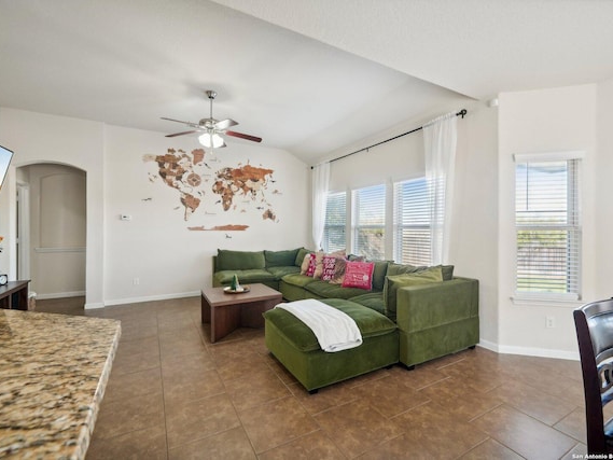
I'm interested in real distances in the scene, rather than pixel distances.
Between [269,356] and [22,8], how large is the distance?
11.5 feet

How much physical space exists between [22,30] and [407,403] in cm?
431

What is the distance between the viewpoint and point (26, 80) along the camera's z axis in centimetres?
344

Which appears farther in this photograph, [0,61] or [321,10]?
[0,61]

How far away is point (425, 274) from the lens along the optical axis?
3.04 meters

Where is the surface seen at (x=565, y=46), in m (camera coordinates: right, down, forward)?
(2.01, -1.42, 2.20)

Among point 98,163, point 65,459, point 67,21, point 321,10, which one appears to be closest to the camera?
point 65,459

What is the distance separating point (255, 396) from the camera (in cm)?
229

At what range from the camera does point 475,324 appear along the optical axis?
3.07 metres

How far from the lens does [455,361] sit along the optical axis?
2828 mm

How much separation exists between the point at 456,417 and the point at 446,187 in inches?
91.9

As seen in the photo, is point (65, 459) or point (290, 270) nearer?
point (65, 459)

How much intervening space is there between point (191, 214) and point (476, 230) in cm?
462

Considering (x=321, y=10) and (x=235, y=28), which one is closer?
(x=321, y=10)

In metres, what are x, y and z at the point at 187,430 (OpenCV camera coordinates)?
(-0.76, 1.29, 1.94)

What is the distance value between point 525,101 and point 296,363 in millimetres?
3367

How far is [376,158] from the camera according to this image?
4.61 metres

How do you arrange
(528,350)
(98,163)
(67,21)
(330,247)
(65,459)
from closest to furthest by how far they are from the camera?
(65,459) → (67,21) → (528,350) → (98,163) → (330,247)

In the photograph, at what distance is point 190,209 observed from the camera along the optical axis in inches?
216

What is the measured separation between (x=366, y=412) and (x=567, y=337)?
7.40 ft

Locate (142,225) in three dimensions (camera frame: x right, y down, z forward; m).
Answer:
(-2.78, -0.08, 5.18)

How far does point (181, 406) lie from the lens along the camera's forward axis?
219 centimetres

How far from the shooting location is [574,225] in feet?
9.09
